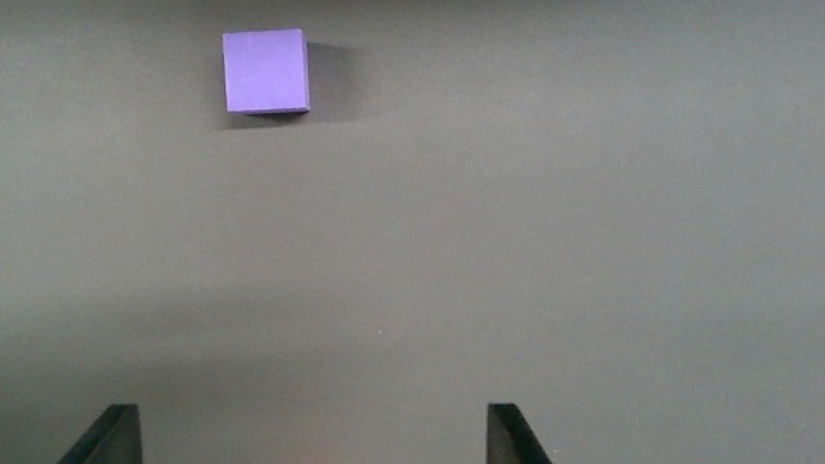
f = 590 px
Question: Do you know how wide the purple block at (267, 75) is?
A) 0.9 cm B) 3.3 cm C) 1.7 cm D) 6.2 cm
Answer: D

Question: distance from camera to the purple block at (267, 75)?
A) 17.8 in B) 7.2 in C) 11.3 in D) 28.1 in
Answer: A

